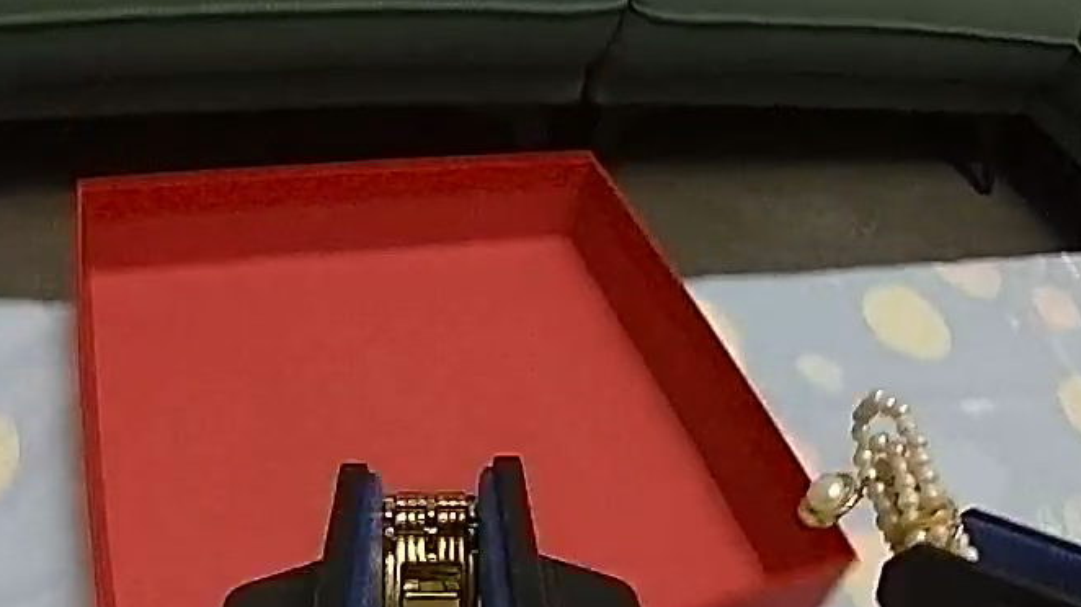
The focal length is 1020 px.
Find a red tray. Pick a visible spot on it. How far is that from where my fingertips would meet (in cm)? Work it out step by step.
Where the fingertips would meet: at (438, 512), depth ≈ 13.1 cm
Red tray: at (412, 319), depth ≈ 44.3 cm
Ahead = object depth - fingertip depth = 44.3 - 13.1 = 31.2 cm
Right of the fingertips ≈ -1.2 cm
Down from the fingertips ≈ -0.4 cm
Distance = √(ahead² + right² + down²) = √(31.2² + (-1.2)² + (-0.4)²) = 31.2 cm
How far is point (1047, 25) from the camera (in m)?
1.097
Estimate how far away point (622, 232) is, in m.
0.452
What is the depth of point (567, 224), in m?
0.496
